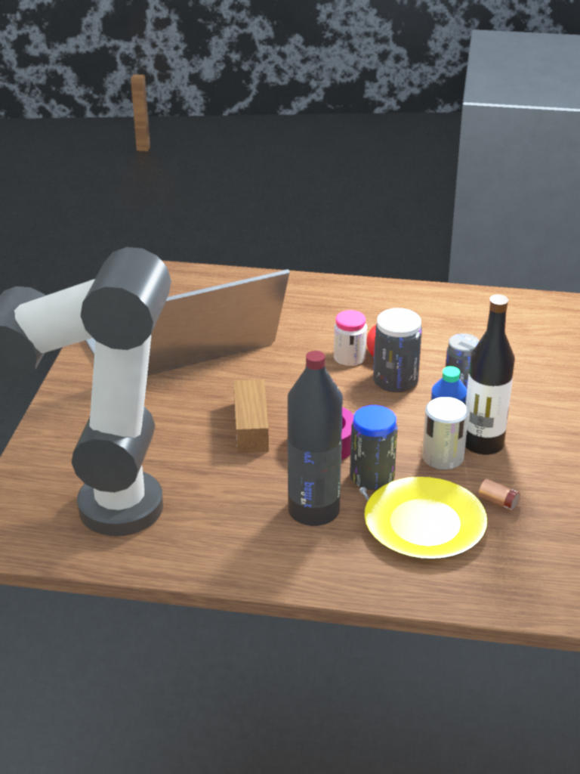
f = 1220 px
Of the surface at (276, 686) and the jar located at (397, 350), the lower depth value goes to the jar located at (397, 350).
In this image, the depth of the surface at (178, 286) is roughly 267 centimetres.
The estimated distance from the bottle located at (490, 384) to the jar located at (397, 350) is 24 centimetres.
The bottle located at (490, 384) lies at roughly 210 centimetres from the camera.
